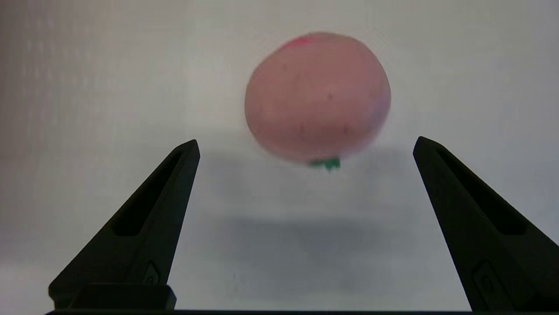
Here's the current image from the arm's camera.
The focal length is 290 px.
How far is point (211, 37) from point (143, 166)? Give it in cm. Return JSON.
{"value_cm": 11.2}
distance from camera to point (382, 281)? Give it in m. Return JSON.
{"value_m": 0.224}
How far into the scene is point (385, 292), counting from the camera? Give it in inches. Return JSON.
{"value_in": 8.8}
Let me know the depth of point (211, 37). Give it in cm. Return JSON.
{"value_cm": 21.1}
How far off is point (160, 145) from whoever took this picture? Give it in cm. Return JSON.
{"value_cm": 21.8}
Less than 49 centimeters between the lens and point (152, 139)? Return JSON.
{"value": true}
